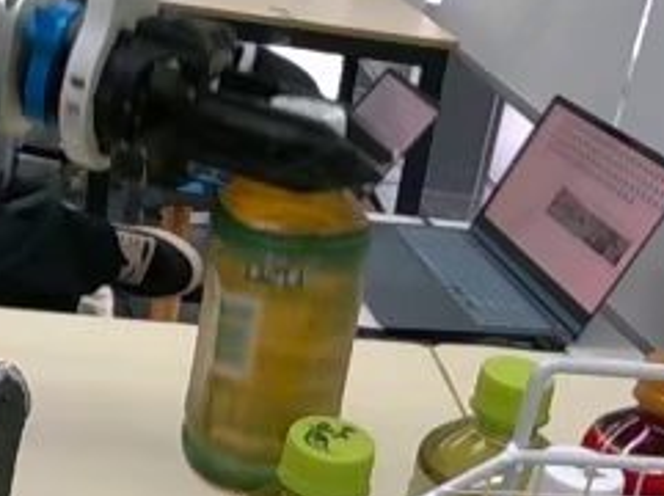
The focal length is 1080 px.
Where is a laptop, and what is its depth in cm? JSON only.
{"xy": [579, 202], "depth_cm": 115.0}
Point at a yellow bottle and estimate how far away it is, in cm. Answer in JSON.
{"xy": [287, 249], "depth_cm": 38.0}
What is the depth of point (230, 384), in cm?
40.8
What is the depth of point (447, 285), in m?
1.154
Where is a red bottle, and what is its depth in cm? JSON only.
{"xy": [635, 428], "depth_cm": 43.8}
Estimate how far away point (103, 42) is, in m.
0.364
